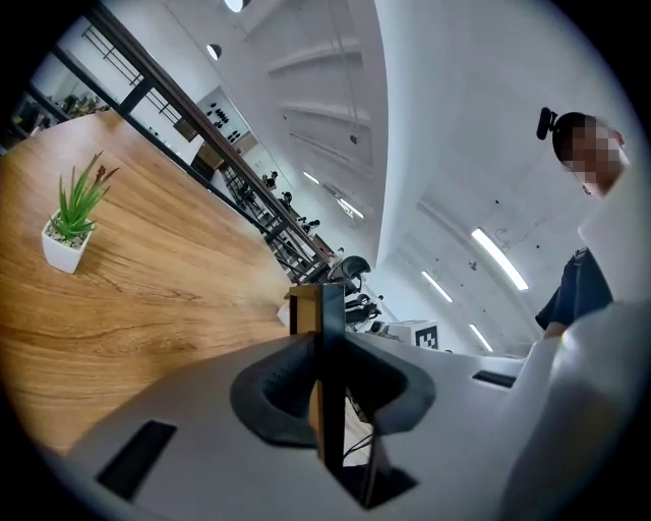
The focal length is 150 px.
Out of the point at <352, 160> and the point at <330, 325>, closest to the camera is the point at <330, 325>.
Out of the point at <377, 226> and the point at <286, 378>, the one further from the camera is the point at <377, 226>.
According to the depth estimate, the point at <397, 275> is 17.0 ft from the camera.
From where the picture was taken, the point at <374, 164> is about 5.3 ft away.
